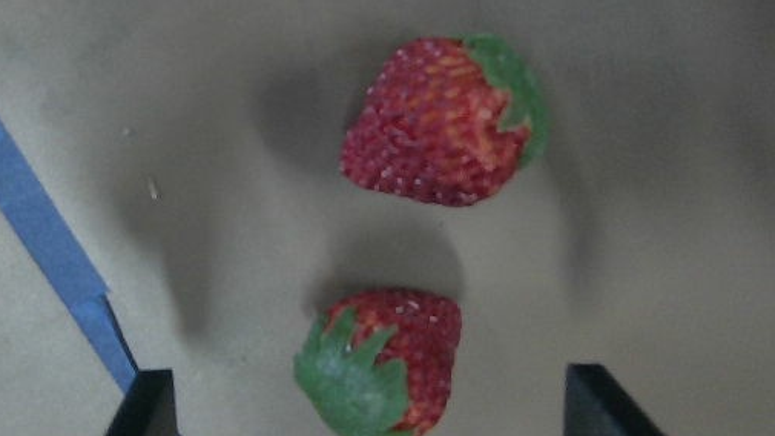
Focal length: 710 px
Which direction along each gripper axis, and how far, to get the fingertips on the strawberry at column 455, row 117, in cm? Count right and down and forward as positive. (+1.3, -6.4, -3.0)
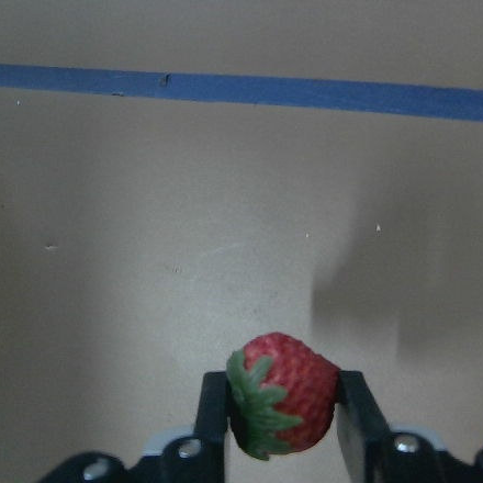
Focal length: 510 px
Which direction along each gripper axis, and how far, to get the fingertips on the strawberry, in cm? Count right and down and forward as positive. (-0.1, -1.5, -1.9)
